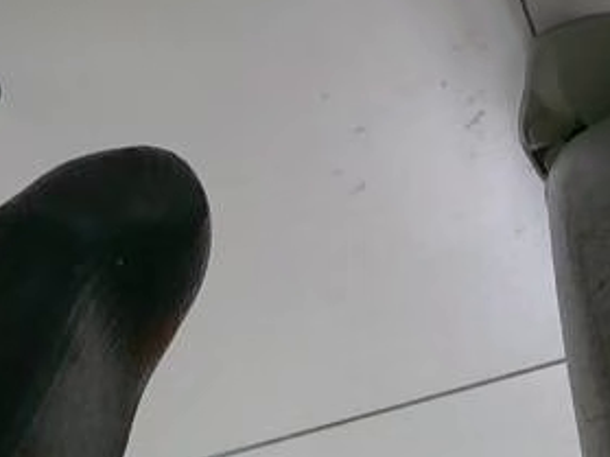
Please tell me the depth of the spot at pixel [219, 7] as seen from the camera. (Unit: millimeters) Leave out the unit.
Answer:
594
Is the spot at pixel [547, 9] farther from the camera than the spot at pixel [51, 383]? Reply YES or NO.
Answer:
YES
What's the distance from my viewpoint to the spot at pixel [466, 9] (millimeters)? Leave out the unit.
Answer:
560
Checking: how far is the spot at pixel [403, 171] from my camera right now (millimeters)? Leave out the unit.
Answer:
604
